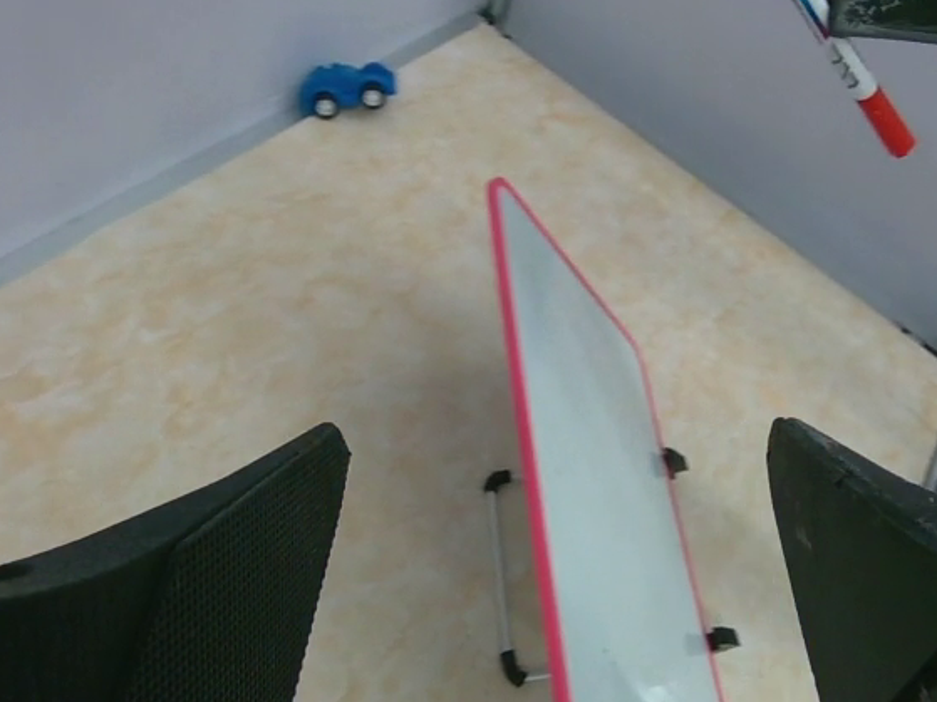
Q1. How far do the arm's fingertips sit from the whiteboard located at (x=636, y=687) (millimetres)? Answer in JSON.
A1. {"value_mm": 268}

